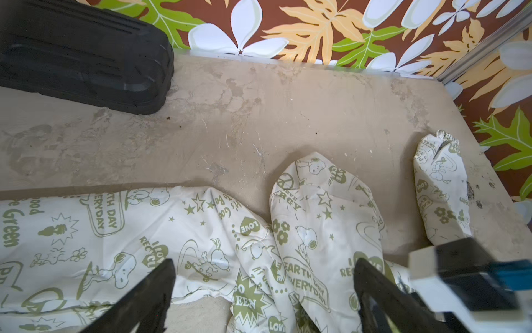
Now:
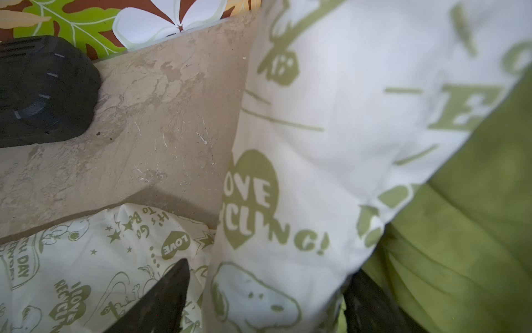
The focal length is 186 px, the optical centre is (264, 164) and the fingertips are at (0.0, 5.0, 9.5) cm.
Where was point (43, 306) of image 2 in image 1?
[136, 254]
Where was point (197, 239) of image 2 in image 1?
[264, 226]
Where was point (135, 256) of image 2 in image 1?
[210, 229]
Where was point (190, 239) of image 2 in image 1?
[260, 225]
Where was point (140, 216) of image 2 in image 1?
[223, 200]
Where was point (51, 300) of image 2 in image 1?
[141, 251]
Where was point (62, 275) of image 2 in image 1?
[143, 233]
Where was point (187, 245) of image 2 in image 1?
[258, 228]
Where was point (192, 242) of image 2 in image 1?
[262, 227]
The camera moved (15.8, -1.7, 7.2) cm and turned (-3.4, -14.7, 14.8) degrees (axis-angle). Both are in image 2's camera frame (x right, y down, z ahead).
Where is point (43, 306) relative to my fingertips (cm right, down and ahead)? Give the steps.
Match in image 1: (136, 254)
Lens distortion: small
With the camera's turn undone = (136, 254) rotated by (3.4, 14.7, -14.8) degrees = (220, 252)
Parallax in x = 220 - 43 = 177 px
Pixels from centre = 220 - 264 = -44 px
Depth = (focal length * move right - pixels from centre * move ahead) / parallax = (186 * 15.8 - (-44) * 7.2) / 177 = (2938.8 - (-316.8)) / 177 = 3255.6 / 177 = 18.4 cm
Right of the camera ~ -21.9 cm
Down from the camera ~ 13.1 cm
Offset = (right, down, depth) - fingertips = (-21.9, 13.1, 18.4) - (0.0, 5.0, 9.5) = (-21.9, 8.1, 8.9) cm
Between the fingers? no
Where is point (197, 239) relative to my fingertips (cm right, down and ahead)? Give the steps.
Match in image 1: (264, 226)
Lens distortion: small
With the camera's turn undone = (264, 226) rotated by (3.4, 14.7, -14.8) degrees = (327, 208)
Parallax in x = 327 - 197 = 130 px
Pixels from centre = 327 - 264 = 63 px
Depth = (focal length * move right - pixels from centre * move ahead) / parallax = (186 * 15.8 - 63 * 7.2) / 130 = (2938.8 - 453.6) / 130 = 2485.2 / 130 = 19.1 cm
Right of the camera ~ -7.0 cm
Down from the camera ~ 7.2 cm
Offset = (right, down, depth) - fingertips = (-7.0, 7.2, 19.1) - (0.0, 5.0, 9.5) = (-7.0, 2.2, 9.6) cm
Between the fingers? no
